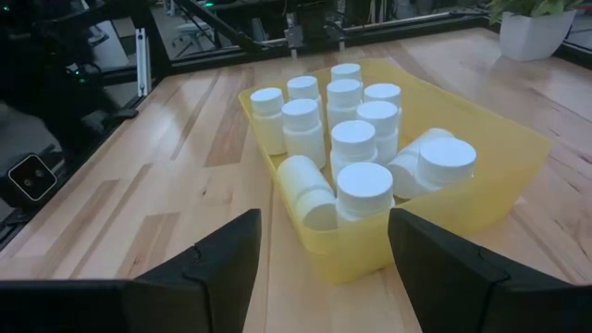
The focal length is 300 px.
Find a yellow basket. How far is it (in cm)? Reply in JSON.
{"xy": [350, 249], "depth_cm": 19.1}
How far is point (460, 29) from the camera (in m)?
0.670
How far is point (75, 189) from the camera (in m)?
0.370
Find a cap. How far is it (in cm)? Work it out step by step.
Position in the image: (265, 97)
Edge pixels: (251, 104), (282, 98)
Size in pixels = sqrt((282 - 251)**2 + (104 - 98)**2) = 32 px
Physical size ~ 3.4 cm
Distance = focal length * physical size / size in pixels = 300 * 3.4 / 32 = 31.9 cm
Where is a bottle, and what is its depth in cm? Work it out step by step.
Position in the image: (302, 126)
Edge pixels: (284, 136), (322, 132)
Size in pixels = sqrt((322 - 284)**2 + (136 - 132)**2) = 38 px
Physical size ~ 3.8 cm
Distance = focal length * physical size / size in pixels = 300 * 3.8 / 38 = 30.0 cm
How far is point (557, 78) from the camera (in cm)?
41.9
